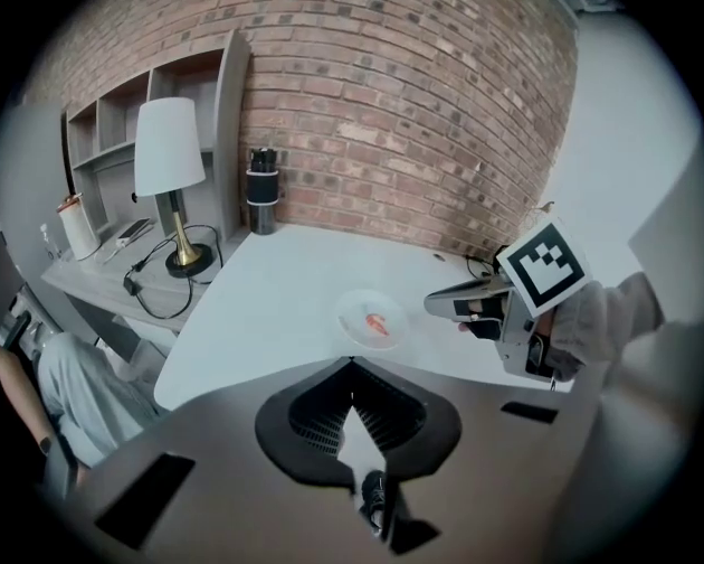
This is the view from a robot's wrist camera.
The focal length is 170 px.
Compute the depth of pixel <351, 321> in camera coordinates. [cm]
Pixel <351, 321> sits about 31.9 cm away.
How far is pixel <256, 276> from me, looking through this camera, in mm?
Around 355 mm.
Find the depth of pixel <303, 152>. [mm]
It's 437 mm away.
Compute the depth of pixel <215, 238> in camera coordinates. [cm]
Roughly 44.9 cm.
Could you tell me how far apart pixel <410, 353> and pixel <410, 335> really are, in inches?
The distance is about 1.7 in.
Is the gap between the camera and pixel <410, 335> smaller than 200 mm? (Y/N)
N
